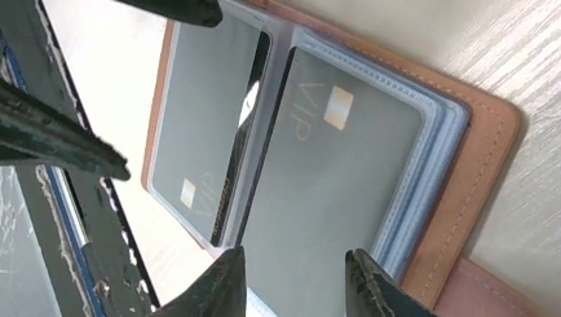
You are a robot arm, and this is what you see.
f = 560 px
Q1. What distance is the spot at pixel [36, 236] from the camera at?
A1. I'd estimate 0.396m.

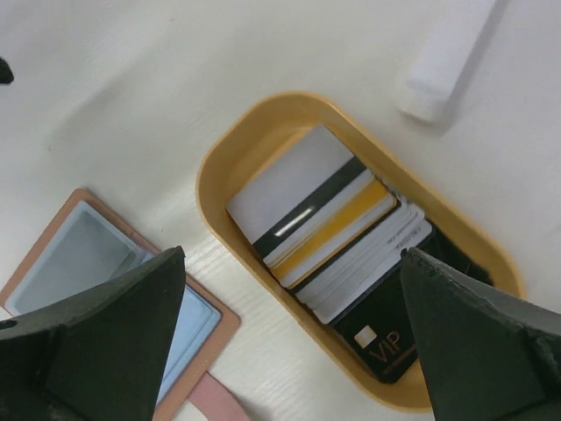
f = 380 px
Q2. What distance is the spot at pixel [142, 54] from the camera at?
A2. I'd estimate 0.299m.

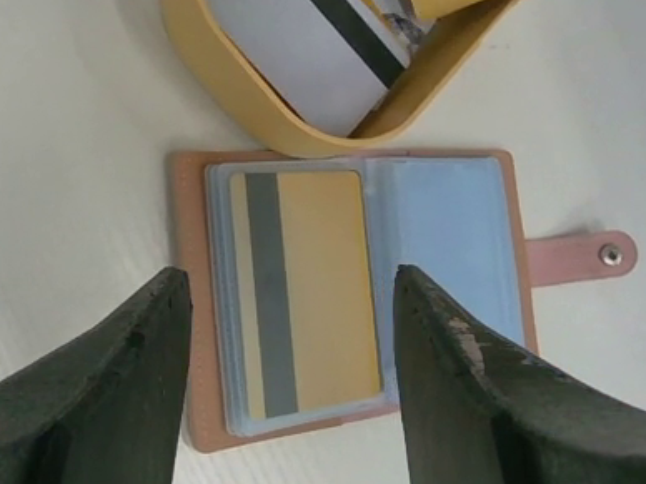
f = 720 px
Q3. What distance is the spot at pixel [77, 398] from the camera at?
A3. I'd estimate 0.082m.

